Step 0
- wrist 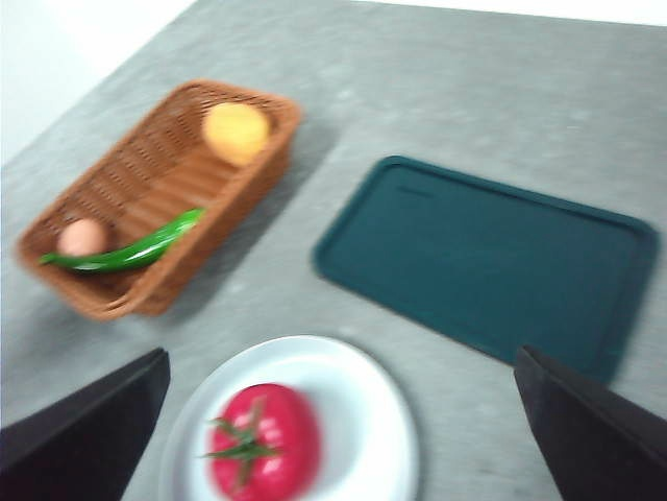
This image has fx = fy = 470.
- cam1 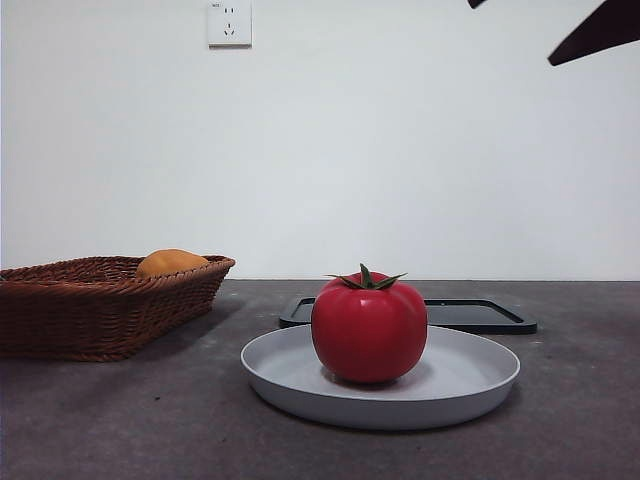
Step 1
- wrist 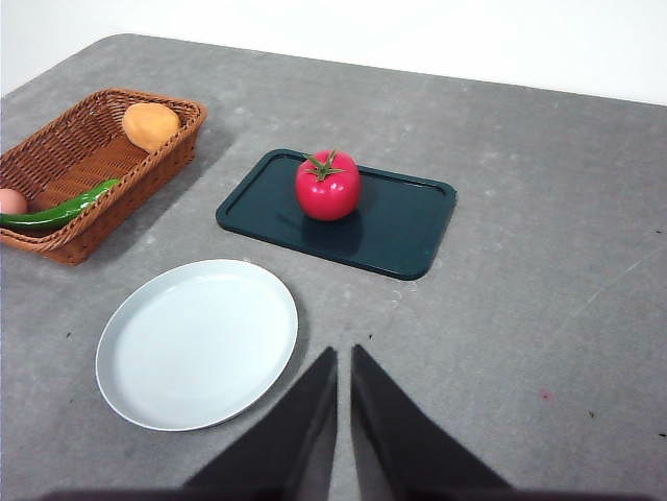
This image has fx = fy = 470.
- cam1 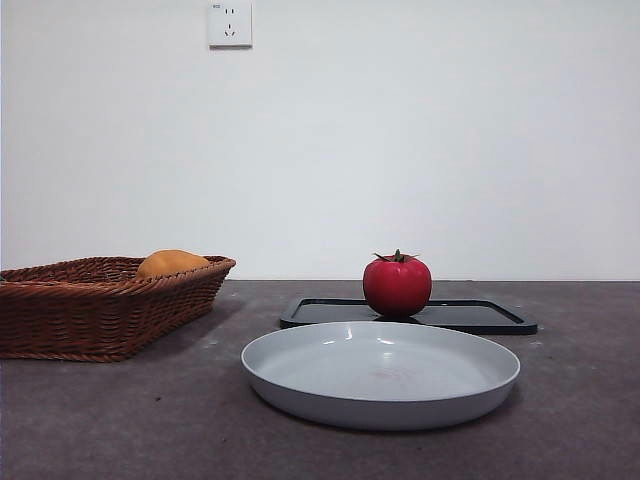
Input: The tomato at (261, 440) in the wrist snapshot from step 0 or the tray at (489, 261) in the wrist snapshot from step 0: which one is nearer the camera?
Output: tomato
